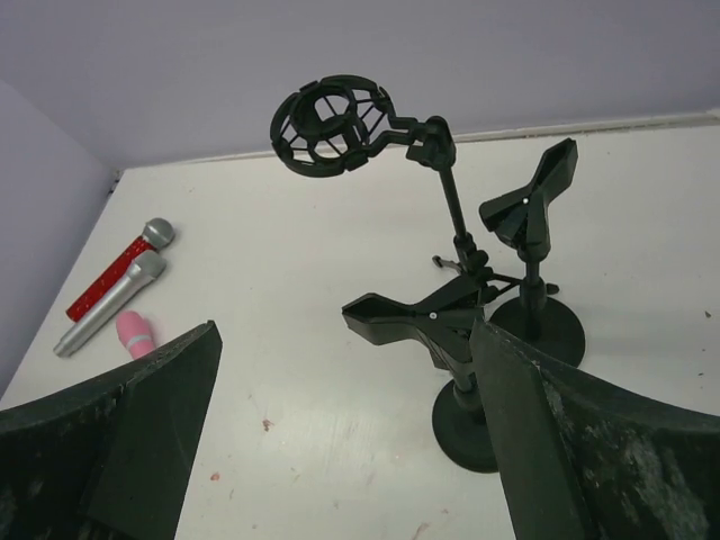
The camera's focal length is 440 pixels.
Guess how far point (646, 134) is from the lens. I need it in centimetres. Depth: 60.3 cm.
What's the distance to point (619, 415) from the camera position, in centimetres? That's 6.8 cm.
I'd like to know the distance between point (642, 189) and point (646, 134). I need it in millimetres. Around 95 mm, point to point.
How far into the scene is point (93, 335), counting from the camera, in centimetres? Somewhere near 76.4 cm.
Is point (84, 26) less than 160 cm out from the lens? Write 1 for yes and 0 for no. 1
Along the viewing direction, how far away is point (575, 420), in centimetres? Its depth is about 7.7 cm.
